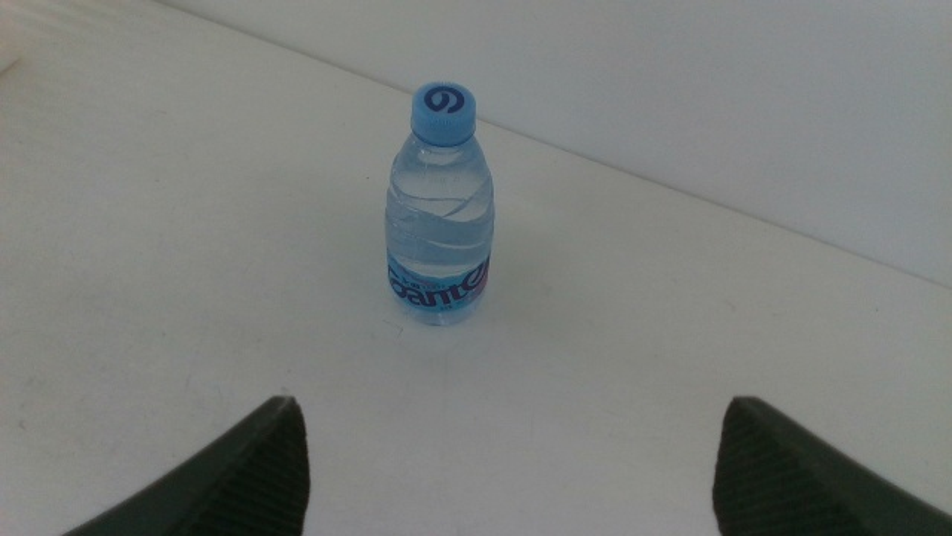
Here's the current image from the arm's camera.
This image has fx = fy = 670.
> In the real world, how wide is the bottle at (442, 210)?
Maybe 6.2 cm.
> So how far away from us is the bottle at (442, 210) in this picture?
Maybe 36.2 cm.
